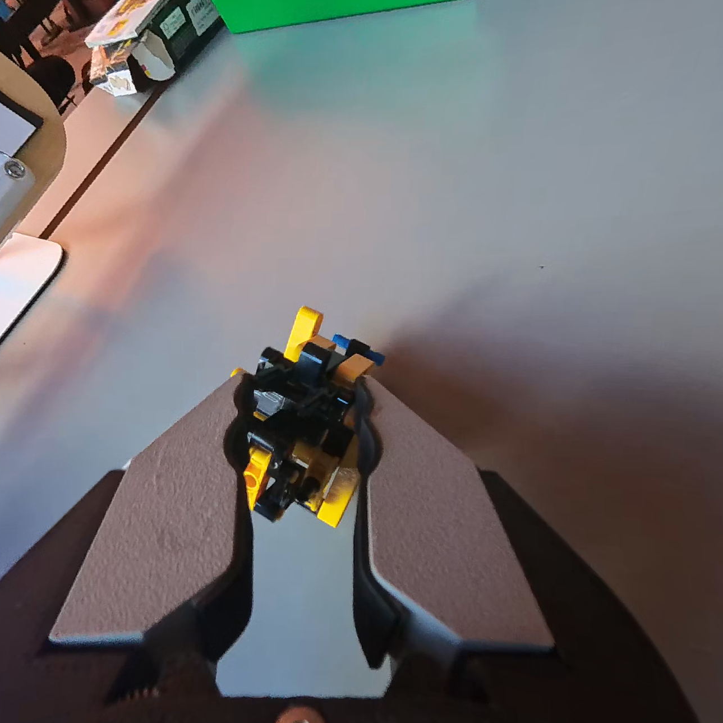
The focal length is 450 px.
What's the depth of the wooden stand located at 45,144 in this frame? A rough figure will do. Close to 32 centimeters.
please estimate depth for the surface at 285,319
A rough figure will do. About 24 centimeters from the camera.
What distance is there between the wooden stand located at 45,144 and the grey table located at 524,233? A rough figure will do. Around 33 centimeters.
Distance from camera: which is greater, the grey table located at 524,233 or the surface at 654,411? I think the grey table located at 524,233.
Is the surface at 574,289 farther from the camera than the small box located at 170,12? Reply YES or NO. NO
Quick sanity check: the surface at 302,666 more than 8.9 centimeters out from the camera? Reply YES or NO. YES
